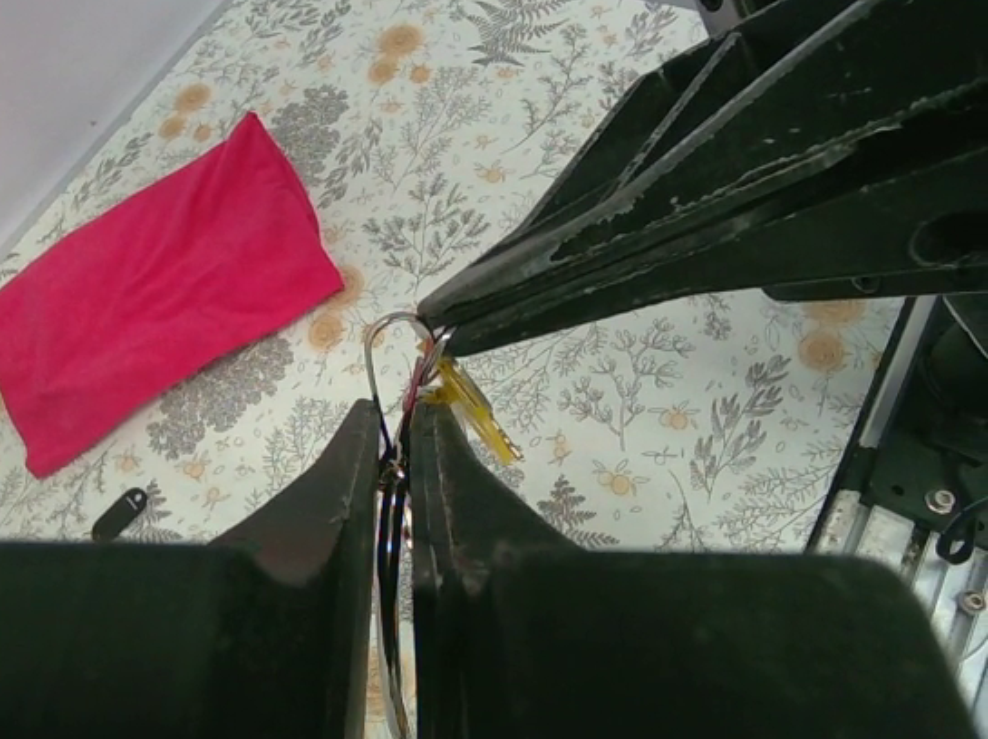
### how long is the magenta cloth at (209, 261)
29.6 centimetres

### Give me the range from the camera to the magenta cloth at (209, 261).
58.8 centimetres

